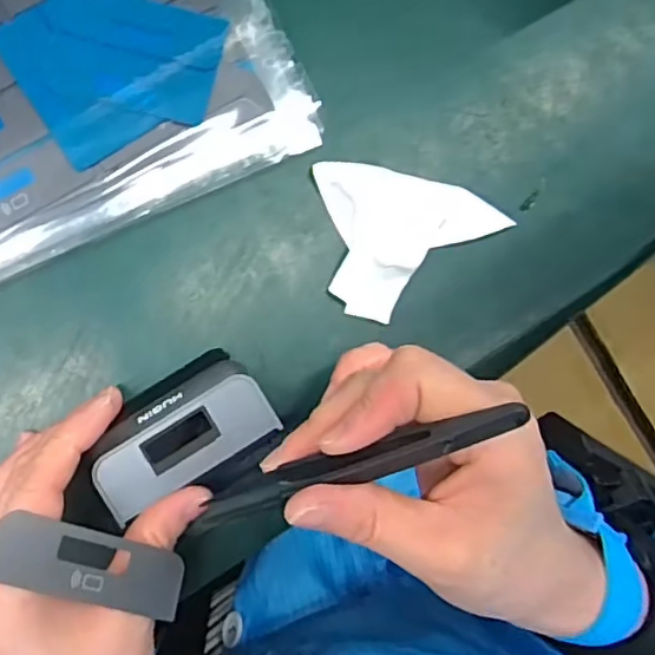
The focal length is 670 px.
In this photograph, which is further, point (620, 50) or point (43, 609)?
point (620, 50)

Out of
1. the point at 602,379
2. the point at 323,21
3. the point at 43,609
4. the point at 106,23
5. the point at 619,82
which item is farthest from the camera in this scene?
the point at 602,379

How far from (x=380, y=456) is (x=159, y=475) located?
0.092 metres

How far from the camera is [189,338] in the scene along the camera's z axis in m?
0.295

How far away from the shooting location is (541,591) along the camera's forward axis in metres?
0.240

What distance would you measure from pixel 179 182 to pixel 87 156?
4.1 centimetres

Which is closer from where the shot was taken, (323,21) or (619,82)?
(323,21)

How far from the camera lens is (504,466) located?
0.710 feet

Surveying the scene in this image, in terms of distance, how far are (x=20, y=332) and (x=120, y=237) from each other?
6.0 cm

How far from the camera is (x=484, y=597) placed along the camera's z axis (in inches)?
9.00

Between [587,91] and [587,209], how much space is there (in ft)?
0.191

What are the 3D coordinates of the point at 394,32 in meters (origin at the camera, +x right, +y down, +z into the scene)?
(0.030, -0.142, 0.327)

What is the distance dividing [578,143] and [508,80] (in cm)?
4.6

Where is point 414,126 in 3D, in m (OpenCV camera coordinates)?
(0.040, -0.096, 0.327)

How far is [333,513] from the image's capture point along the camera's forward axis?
21.2cm

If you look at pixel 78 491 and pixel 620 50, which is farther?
pixel 620 50

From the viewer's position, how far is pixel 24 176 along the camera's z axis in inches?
10.45

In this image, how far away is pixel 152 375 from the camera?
0.292 meters

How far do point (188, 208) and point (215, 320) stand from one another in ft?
0.169

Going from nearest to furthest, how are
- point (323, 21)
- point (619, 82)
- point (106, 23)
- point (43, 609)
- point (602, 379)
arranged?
point (43, 609)
point (106, 23)
point (323, 21)
point (619, 82)
point (602, 379)

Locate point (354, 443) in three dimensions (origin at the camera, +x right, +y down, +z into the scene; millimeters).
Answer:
(7, 36, 215)

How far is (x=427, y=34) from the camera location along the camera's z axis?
330 millimetres

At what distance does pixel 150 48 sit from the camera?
278mm
